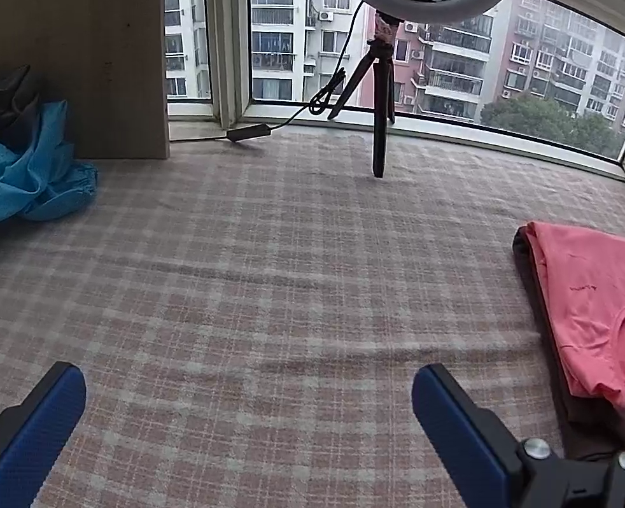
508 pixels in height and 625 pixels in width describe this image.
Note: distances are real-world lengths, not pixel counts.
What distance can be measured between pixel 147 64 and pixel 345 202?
33.3cm

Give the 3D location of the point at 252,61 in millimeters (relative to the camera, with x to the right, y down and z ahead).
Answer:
(-92, -327, 605)

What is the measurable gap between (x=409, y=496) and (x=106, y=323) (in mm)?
309

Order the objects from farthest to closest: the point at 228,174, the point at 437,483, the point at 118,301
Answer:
the point at 228,174, the point at 118,301, the point at 437,483

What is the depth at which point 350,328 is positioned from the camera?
36.0 cm

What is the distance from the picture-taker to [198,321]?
35.0 centimetres

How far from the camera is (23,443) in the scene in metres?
0.061

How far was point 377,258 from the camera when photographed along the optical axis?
43.1 cm

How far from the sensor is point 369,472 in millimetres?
266

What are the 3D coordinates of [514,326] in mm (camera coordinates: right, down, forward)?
(217, 75, 373)

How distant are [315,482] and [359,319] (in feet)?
0.522

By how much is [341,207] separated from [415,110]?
329 mm

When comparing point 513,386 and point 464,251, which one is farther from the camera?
point 464,251

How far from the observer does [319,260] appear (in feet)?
1.383

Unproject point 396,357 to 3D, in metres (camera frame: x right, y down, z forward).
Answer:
(0.078, 0.092, 0.341)

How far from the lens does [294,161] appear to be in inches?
22.10

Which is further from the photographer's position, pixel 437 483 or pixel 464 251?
pixel 464 251

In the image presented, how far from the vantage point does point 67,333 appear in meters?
0.316

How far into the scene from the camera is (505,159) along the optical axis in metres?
0.643

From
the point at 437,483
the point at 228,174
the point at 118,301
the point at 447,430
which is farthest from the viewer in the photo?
the point at 228,174

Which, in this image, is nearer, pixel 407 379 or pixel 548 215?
pixel 407 379

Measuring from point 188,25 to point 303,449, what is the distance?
1.991ft

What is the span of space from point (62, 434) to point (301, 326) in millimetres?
284
